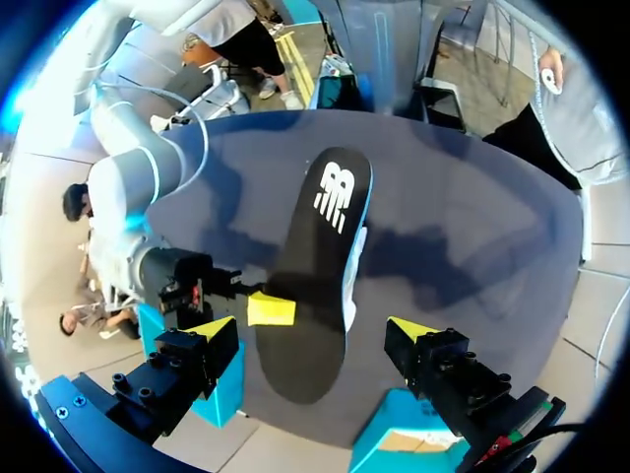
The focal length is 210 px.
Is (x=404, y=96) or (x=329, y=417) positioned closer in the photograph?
(x=329, y=417)

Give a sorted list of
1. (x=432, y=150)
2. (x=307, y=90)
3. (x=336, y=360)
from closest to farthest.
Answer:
(x=336, y=360) → (x=432, y=150) → (x=307, y=90)

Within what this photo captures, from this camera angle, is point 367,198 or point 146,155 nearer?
point 367,198

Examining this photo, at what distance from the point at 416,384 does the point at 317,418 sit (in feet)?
2.004

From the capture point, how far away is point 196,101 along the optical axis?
1003mm

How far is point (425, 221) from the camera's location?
390mm

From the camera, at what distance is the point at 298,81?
127.9 centimetres

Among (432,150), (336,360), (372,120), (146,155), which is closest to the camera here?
(336,360)

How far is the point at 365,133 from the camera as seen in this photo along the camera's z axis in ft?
1.388

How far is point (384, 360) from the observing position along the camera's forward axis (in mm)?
409

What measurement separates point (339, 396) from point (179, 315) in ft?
1.559

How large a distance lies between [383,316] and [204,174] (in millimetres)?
627

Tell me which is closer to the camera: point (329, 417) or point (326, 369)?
point (326, 369)

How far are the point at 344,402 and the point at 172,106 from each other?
1.812 meters

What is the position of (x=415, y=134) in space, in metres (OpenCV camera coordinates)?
(0.234, -0.244, 0.389)

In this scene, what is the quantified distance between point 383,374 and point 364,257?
295 mm

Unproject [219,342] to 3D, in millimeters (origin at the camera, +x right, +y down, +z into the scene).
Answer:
(-44, 47, 82)

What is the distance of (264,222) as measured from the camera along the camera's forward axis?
49.3 centimetres

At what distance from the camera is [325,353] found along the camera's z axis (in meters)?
0.165

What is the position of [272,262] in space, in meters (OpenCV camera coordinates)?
(-0.097, 0.050, 0.486)

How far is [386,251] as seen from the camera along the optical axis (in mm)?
414

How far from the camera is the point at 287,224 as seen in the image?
47.5cm

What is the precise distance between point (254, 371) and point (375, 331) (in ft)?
1.210
